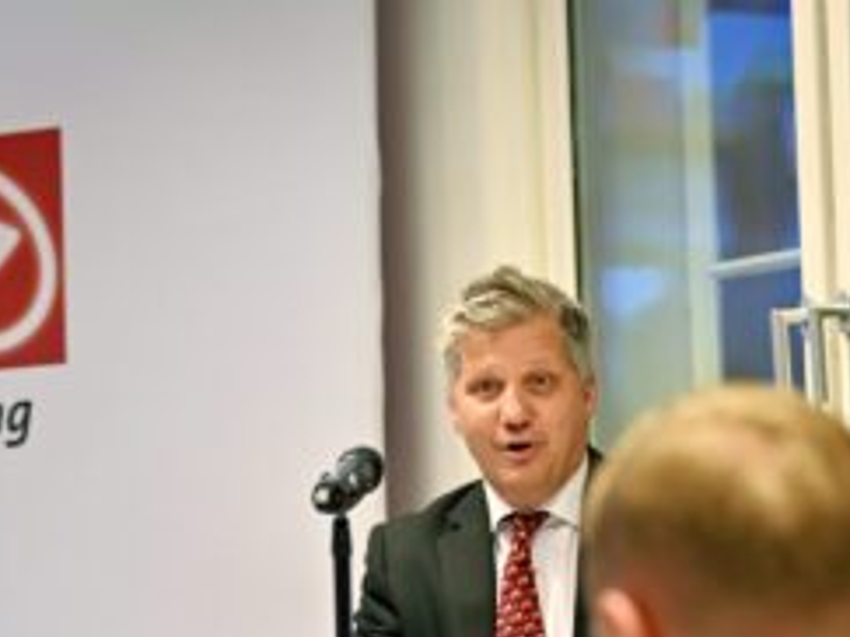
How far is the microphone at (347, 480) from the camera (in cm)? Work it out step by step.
Edges: (379, 450), (317, 512)
Real span across the view ≈ 9.2 cm
Span in pixels = √((379 - 317)² + (512 - 450)²) = 88 px
Focal length ≈ 3110 px
Depth = focal length · real span / span in pixels = 3110 · 9.2 / 88 = 325.1 cm
